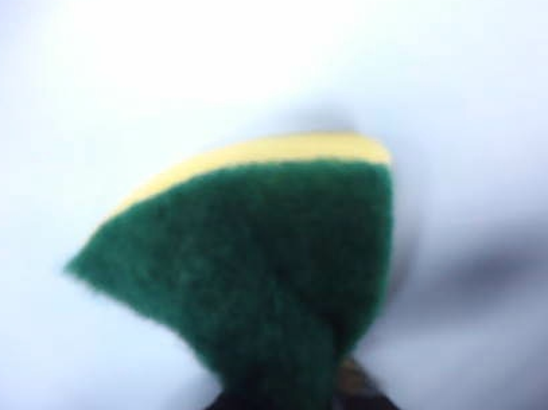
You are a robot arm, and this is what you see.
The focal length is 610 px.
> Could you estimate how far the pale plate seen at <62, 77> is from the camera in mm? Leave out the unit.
133
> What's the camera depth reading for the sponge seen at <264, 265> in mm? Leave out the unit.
116
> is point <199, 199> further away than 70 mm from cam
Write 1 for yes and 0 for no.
1
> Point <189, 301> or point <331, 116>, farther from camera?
point <331, 116>
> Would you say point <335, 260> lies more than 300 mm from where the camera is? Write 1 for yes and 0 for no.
0
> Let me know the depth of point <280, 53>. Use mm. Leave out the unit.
130
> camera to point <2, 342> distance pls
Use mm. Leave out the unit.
154
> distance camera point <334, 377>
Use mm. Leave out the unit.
110
